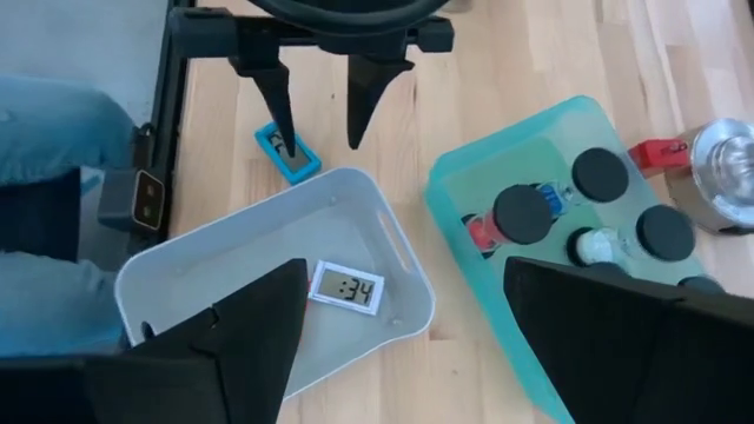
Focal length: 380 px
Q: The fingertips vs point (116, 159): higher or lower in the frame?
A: Lower
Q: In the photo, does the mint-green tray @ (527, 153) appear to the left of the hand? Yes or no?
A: No
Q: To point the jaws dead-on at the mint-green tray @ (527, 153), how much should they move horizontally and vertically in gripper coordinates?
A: 15.4 cm right; 3.3 cm down
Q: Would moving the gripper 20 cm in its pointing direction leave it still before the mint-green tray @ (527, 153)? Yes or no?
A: Yes
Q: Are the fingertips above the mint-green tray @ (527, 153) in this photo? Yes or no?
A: No
